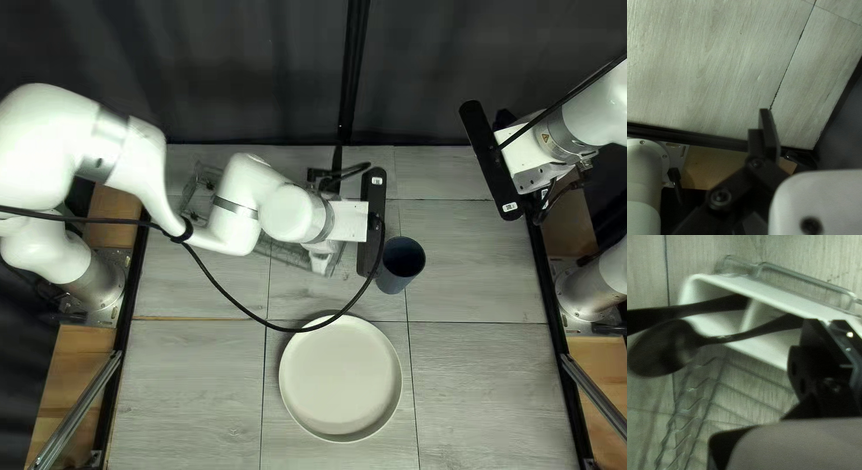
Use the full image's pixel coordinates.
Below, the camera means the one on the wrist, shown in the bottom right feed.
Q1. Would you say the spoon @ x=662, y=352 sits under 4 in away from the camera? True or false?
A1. False.

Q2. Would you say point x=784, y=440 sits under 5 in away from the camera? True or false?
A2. True.

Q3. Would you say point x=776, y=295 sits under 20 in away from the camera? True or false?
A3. True.

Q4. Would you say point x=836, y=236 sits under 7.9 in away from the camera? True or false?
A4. False.

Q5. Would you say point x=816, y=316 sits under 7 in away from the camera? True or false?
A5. False.

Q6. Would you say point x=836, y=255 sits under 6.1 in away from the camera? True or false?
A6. False.

